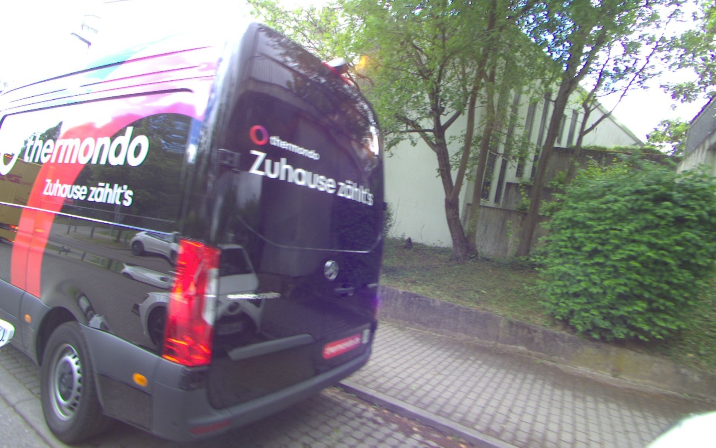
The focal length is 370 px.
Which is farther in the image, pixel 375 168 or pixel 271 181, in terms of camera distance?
pixel 375 168

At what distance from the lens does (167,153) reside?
2000mm

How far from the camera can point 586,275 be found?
5.07 metres

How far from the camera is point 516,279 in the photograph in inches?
286

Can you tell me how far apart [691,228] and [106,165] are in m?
6.19

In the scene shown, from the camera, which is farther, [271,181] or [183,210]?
[271,181]

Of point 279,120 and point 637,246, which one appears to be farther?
point 637,246

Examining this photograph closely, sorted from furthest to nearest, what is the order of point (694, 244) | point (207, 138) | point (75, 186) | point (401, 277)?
point (401, 277) → point (694, 244) → point (75, 186) → point (207, 138)

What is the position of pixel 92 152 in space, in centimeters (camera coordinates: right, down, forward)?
(-173, -51, 238)

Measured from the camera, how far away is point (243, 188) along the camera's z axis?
71.7 inches

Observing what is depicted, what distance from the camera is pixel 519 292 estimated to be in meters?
6.70

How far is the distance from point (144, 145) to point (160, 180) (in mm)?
281

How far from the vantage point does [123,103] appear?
2.30 m

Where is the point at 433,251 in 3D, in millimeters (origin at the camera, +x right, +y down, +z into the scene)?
(1943, 450, 9702)

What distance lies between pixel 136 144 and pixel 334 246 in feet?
4.28

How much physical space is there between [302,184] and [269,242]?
0.43m

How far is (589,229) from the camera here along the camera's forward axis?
5045 mm

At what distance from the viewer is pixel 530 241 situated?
8292mm

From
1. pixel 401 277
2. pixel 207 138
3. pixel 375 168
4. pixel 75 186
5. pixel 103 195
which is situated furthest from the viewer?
pixel 401 277

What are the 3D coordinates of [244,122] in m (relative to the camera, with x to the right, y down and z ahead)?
(-0.58, -0.54, 1.84)

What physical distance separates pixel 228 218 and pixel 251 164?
31 centimetres

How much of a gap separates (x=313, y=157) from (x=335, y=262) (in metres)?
0.68

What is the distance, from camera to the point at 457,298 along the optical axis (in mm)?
6303
